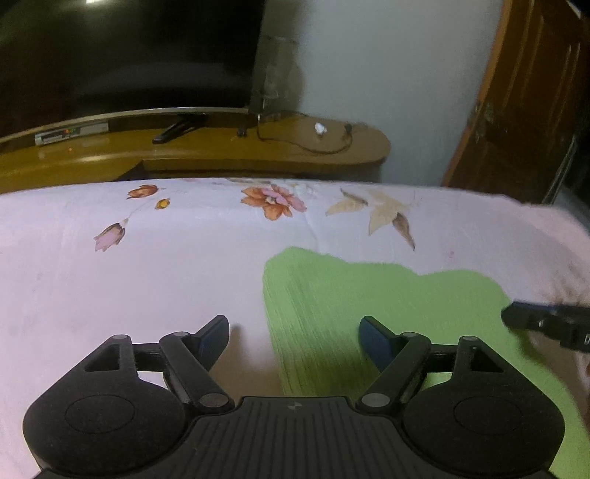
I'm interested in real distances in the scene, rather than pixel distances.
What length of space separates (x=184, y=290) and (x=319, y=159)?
0.479 m

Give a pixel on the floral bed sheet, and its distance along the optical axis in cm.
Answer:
(129,279), 14.1 cm

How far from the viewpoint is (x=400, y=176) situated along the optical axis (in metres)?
1.083

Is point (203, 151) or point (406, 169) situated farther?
point (406, 169)

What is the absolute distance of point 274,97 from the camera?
2.291 feet

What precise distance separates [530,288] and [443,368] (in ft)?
0.774

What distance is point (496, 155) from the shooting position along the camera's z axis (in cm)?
92.4

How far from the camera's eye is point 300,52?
2.239 feet

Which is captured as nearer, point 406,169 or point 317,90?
point 317,90

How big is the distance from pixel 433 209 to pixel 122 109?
64.2cm

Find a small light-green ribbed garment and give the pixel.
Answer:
[368,306]

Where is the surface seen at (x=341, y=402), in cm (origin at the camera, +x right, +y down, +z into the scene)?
(1.2, 3.8, 6.3)

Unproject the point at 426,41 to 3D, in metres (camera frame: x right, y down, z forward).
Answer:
(0.482, -0.780, 0.696)

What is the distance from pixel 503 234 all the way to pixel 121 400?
403 mm

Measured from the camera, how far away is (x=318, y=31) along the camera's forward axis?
644 millimetres

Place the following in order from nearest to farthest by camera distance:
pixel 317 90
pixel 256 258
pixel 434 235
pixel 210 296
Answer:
pixel 210 296, pixel 256 258, pixel 434 235, pixel 317 90

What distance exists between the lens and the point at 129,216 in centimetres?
20.0

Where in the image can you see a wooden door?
(534, 92)

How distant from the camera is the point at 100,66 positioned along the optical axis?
1.232 feet

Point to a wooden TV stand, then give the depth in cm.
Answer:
(221, 151), 49.6 cm

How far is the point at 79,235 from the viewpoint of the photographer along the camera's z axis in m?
0.166
